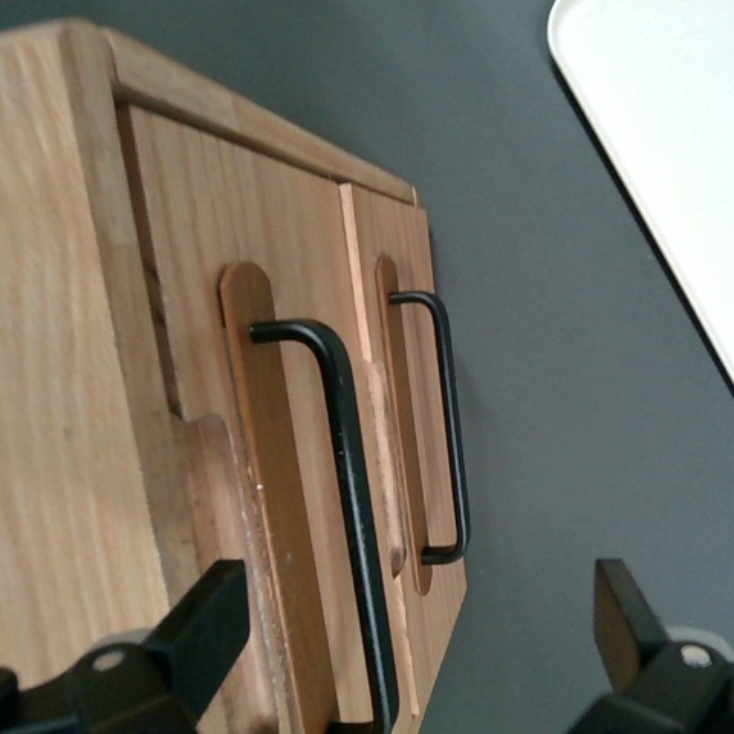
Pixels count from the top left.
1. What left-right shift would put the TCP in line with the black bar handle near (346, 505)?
left by 2.7 cm
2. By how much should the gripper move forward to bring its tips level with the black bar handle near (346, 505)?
5.0 cm
